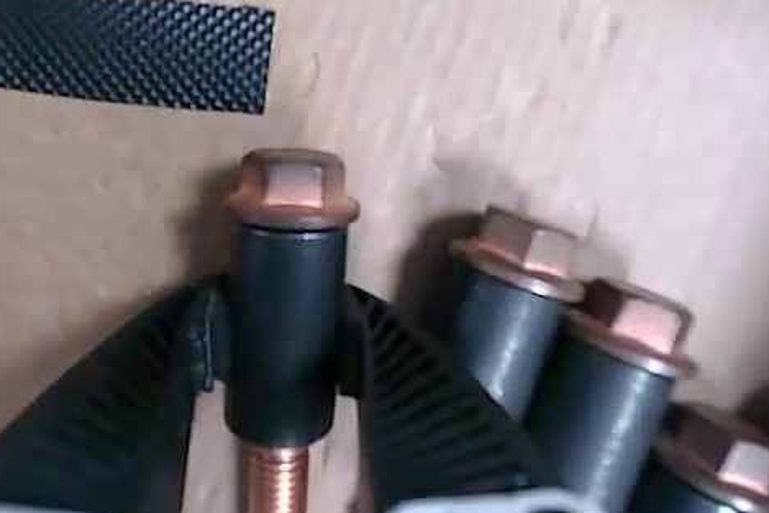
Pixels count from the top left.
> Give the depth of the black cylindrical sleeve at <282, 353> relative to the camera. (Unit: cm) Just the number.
11.6
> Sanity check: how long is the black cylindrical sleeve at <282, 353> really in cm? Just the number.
3.6
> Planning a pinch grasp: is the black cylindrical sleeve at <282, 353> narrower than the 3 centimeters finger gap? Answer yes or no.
yes
